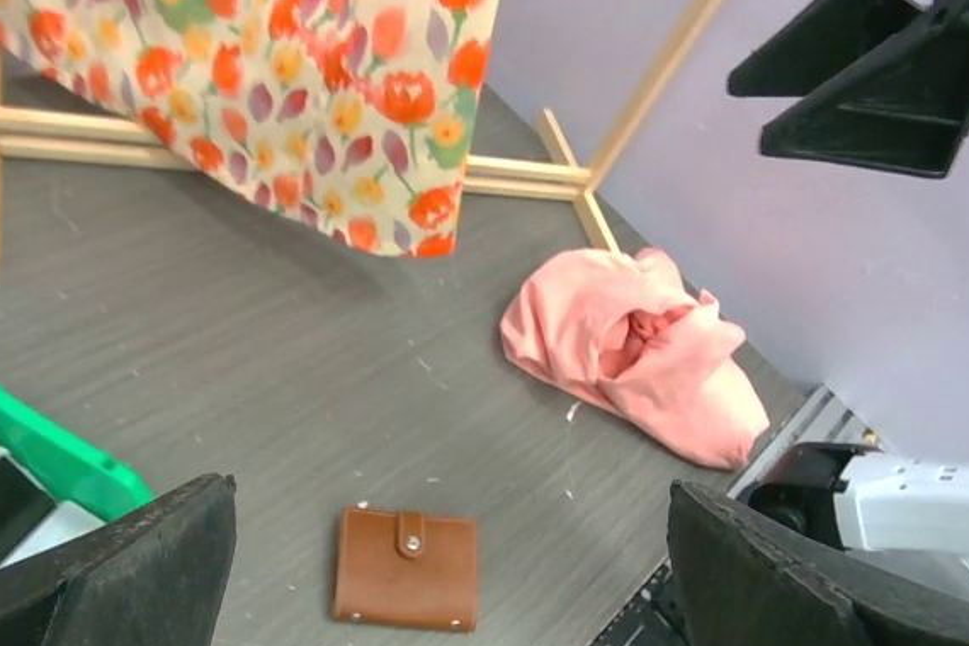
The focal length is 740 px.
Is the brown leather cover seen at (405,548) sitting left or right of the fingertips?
left
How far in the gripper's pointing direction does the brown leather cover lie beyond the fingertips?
17.6 cm
